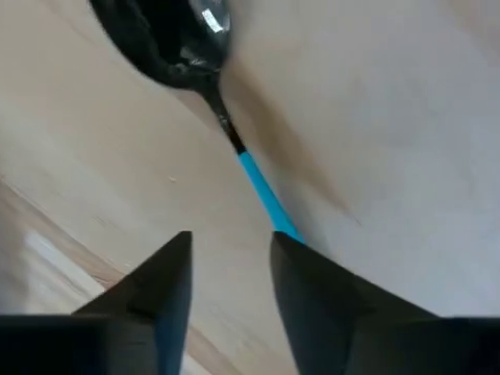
* **fingertips to the spoon at (202, 63) (meters):** left 0.012, up 0.057, forward 0.031
